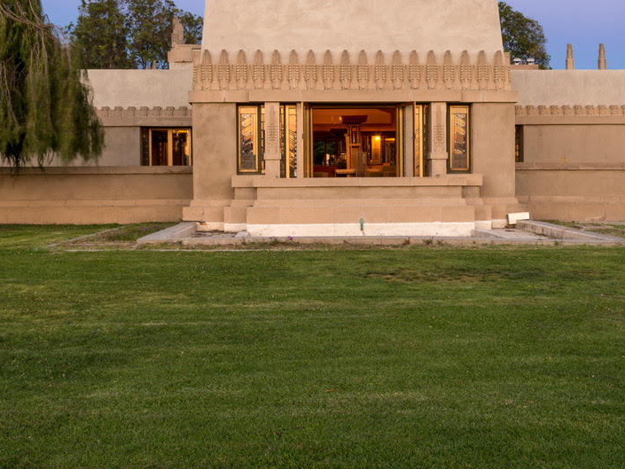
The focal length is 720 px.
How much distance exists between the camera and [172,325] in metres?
9.00

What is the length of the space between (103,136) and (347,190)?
9.31 m

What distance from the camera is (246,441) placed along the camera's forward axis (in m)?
5.27

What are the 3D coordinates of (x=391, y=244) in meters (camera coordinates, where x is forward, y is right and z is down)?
(17.59, 1.93, 0.22)

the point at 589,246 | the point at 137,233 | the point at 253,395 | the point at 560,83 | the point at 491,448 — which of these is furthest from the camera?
the point at 560,83

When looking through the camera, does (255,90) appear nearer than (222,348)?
No

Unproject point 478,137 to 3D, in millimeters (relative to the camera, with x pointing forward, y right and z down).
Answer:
(23386, 5458, -3184)

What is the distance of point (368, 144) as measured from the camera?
33260mm

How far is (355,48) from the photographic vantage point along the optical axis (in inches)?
953

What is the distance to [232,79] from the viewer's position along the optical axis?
22.8 m

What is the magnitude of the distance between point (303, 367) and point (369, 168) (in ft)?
82.3

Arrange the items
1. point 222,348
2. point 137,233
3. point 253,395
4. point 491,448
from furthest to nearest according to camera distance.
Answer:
point 137,233, point 222,348, point 253,395, point 491,448

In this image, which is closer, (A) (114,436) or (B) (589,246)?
(A) (114,436)

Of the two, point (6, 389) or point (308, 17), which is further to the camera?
point (308, 17)

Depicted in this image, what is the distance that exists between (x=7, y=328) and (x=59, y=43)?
15.3m

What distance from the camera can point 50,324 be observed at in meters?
9.14

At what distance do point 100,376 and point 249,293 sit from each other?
4345 millimetres

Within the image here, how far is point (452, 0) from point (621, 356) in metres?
20.7

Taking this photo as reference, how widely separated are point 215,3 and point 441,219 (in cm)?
1163

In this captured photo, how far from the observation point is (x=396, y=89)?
2311 centimetres

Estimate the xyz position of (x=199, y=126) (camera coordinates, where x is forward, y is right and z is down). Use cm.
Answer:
(2299, -357, -346)

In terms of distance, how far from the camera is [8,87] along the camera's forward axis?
829 inches

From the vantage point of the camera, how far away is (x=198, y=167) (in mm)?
23122
